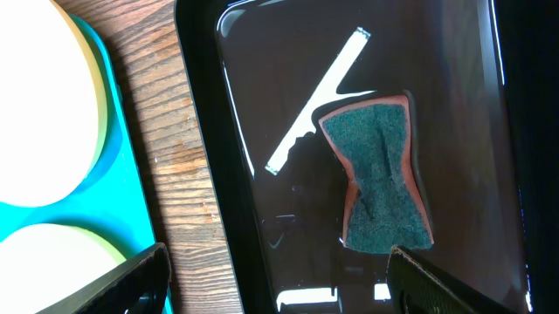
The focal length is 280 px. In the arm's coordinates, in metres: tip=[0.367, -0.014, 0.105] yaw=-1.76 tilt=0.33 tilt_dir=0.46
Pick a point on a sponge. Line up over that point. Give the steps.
Sponge: pixel (365, 127)
Where the gripper would land: (309, 180)
Error right in the picture ~ 0.033 m
Error up in the picture ~ 0.039 m
Picture right, in the arm's axes = (cos(yaw), sin(yaw)) = (cos(-1.76), sin(-1.76)) = (-0.188, -0.982)
Picture up, in the arm's axes = (-sin(yaw), cos(yaw)) = (0.982, -0.188)
Move = error right * picture right + error up * picture up = 0.033 * (-0.188, -0.982) + 0.039 * (0.982, -0.188) = (0.032, -0.040) m
Target = tip + move = (0.367, -0.014) + (0.032, -0.040) = (0.399, -0.054) m
Length of the move = sqrt(0.032**2 + (-0.040)**2) = 0.051 m
Lined up already (within 0.02 m)? 0.051 >= 0.02, so no
